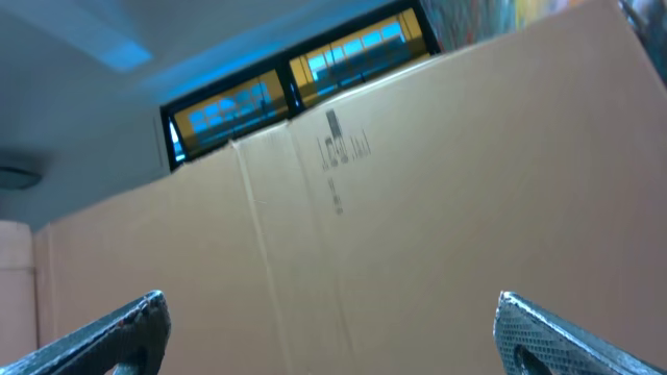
Tell me: pixel x=526, y=197 or pixel x=208, y=114, which is nearer the camera?
A: pixel x=208, y=114 B: pixel x=526, y=197

B: pixel x=526, y=197

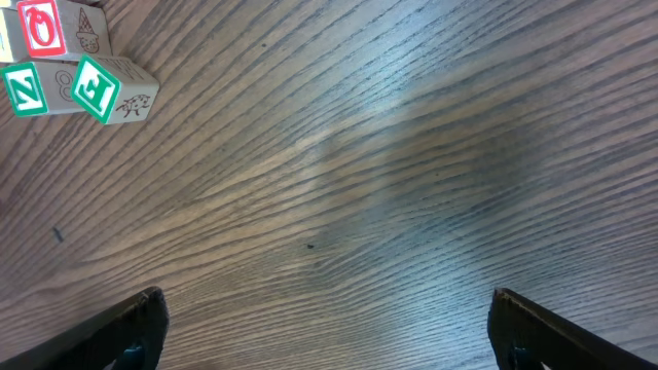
Tell me: pixel x=45, y=247 or pixel x=40, y=71, which is nearer the camera?
A: pixel x=45, y=247 B: pixel x=40, y=71

B: pixel x=40, y=71

